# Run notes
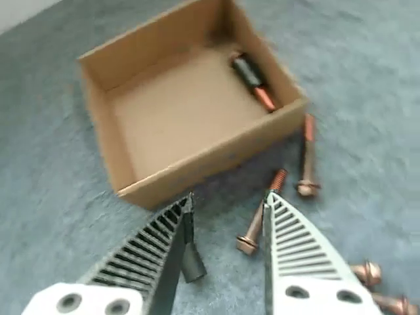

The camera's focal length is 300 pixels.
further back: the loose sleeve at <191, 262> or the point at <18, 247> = the point at <18, 247>
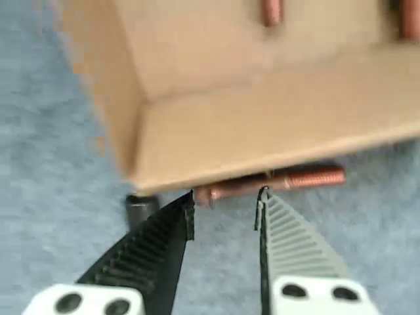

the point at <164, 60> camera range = 13.4 centimeters
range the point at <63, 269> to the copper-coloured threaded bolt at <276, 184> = 13.7 centimeters
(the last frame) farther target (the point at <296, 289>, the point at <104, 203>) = the point at <104, 203>
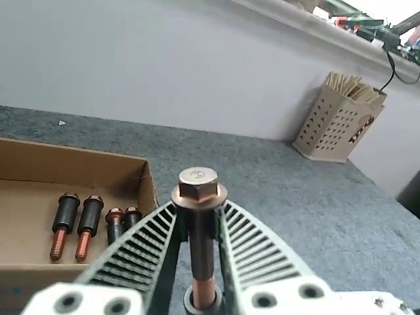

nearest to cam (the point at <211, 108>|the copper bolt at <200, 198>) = the copper bolt at <200, 198>
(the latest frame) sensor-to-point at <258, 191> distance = 47.9 centimeters
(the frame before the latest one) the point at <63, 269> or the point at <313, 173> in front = the point at <313, 173>
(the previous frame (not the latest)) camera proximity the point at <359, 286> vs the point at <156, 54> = the point at <359, 286>
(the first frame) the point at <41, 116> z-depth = 33.0 centimeters
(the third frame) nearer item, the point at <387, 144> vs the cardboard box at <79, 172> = the cardboard box at <79, 172>
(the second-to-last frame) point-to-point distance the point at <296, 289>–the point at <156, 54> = 10.8 centimeters
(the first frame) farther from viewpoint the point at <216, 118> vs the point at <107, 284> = the point at <216, 118>
